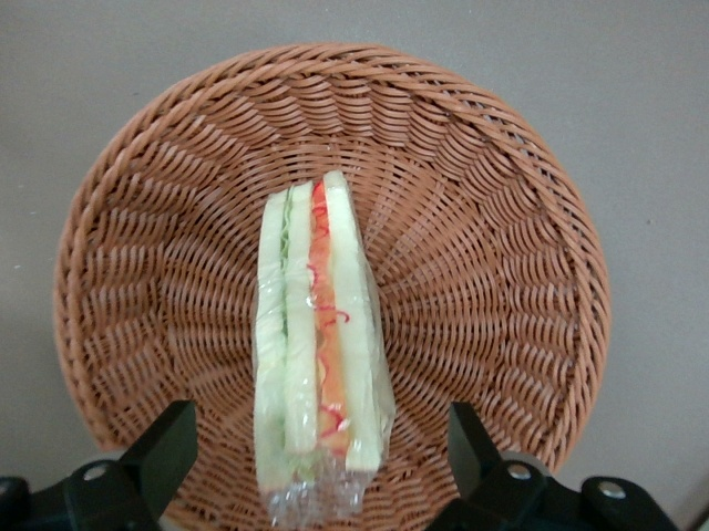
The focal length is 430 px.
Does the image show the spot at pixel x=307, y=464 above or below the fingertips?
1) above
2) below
2
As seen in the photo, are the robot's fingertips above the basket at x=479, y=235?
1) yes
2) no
2
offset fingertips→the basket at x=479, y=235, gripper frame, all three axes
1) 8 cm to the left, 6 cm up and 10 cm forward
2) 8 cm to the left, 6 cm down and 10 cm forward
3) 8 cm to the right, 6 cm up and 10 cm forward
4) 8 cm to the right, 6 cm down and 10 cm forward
3
